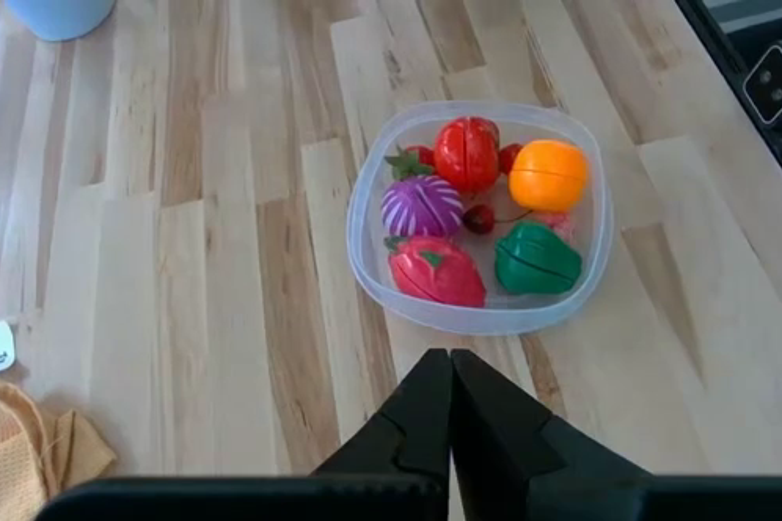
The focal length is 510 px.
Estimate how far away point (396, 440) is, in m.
0.066
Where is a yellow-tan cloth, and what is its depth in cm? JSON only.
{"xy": [18, 454], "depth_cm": 34.1}
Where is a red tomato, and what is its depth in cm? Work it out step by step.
Pixel: (467, 142)
Opposite edges: (466, 118), (466, 192)
Apparent size = 192 − 118 = 74 px
True size ≈ 5.2 cm
Distance = focal length × true size / apparent size = 510 × 5.2 / 74 = 35.8 cm
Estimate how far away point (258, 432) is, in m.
0.341
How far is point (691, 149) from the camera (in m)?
0.392
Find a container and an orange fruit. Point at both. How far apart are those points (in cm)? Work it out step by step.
Container: pixel (517, 314), depth ≈ 33.5 cm
Orange fruit: pixel (548, 178), depth ≈ 33.7 cm
Offset in the image plane ≈ 9.3 cm
Depth offset = 33.7 − 33.5 = 0.2 cm
Total distance = √(offset in the image plane² + depth offset²) = √(9.3² + 0.2²) = 9.3 cm
